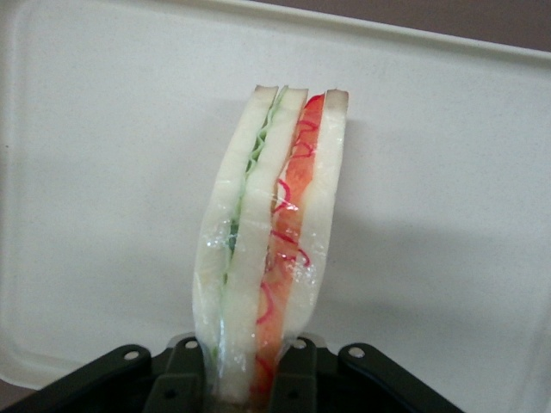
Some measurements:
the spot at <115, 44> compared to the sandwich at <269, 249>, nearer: sandwich at <269, 249>
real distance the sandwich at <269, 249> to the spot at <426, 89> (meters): 0.144
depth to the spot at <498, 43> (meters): 0.186
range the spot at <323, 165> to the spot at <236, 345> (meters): 0.070
